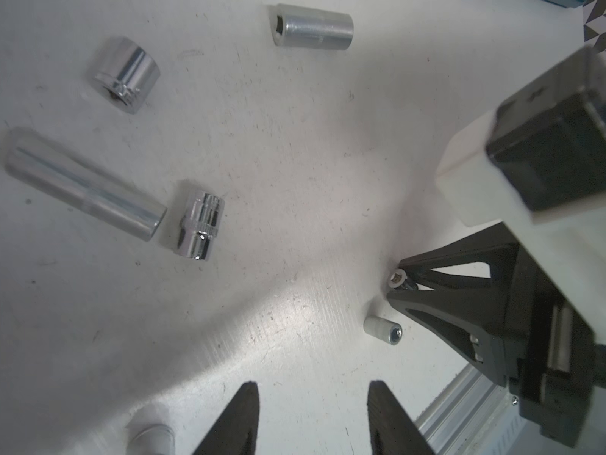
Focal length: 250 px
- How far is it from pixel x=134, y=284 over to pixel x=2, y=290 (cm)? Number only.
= 4.2
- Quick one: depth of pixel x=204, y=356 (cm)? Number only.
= 12.6
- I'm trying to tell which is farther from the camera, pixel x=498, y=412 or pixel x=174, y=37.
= pixel x=498, y=412
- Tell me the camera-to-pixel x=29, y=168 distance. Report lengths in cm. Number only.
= 8.4
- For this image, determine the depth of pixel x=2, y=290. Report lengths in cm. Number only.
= 9.0
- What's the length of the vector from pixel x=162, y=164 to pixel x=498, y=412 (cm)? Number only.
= 37.3
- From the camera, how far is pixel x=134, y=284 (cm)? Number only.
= 11.1
